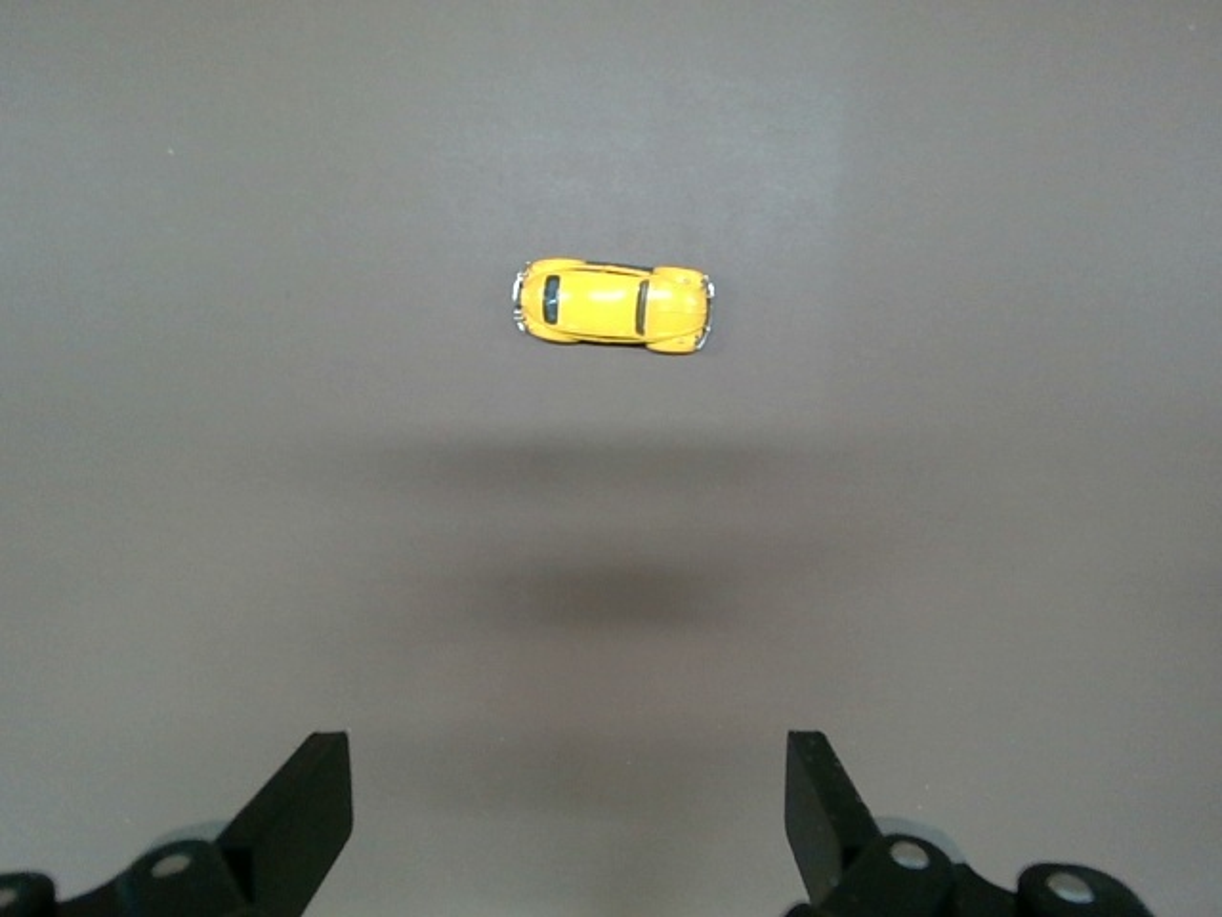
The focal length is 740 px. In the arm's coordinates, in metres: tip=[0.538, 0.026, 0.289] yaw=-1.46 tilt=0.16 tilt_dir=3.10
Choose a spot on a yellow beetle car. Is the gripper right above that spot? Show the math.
Yellow beetle car: at (569, 300)
Going straight down, the gripper lands at: (611, 451)
Error right in the image ≈ -0.020 m
Error up in the image ≈ 0.091 m
Image right, in the arm's axes = (cos(yaw), sin(yaw)) = (cos(-1.46), sin(-1.46)) = (0.111, -0.994)
Image up, in the arm's axes = (-sin(yaw), cos(yaw)) = (0.994, 0.111)
Move = error right × image right + error up × image up = -0.020 × (0.111, -0.994) + 0.091 × (0.994, 0.111) = (0.088, 0.030) m
New position = tip + move = (0.538, 0.026) + (0.088, 0.030) = (0.626, 0.056) m
Distance to move = √(0.088² + 0.030²) = 0.093 m
Lined up (within 0.02 m)? 0.093 ≥ 0.02, so no
